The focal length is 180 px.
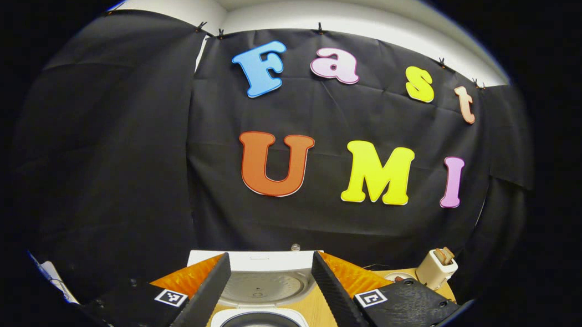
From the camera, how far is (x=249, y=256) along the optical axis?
0.220 metres

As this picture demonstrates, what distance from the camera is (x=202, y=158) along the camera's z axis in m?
0.721

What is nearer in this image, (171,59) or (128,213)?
(128,213)

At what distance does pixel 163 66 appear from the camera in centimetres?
48.9

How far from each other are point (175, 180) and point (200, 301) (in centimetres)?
72.5

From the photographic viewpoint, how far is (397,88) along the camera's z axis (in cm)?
63.7

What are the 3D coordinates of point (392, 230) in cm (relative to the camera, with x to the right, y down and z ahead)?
(47.4, 33.6, 66.3)

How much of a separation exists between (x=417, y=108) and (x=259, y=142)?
743mm

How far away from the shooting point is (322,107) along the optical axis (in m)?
0.693

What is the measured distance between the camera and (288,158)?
0.714 meters

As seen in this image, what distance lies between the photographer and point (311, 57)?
2.220 feet

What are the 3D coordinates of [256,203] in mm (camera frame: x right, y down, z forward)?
(-146, 190, 720)

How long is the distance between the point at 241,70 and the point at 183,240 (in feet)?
3.170

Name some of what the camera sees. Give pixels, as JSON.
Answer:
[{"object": "toaster", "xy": [437, 264]}]

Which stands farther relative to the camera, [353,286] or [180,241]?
[180,241]

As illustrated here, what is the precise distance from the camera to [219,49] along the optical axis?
697 millimetres

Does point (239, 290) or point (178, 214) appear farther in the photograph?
point (178, 214)

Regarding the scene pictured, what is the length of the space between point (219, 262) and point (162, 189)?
654 millimetres
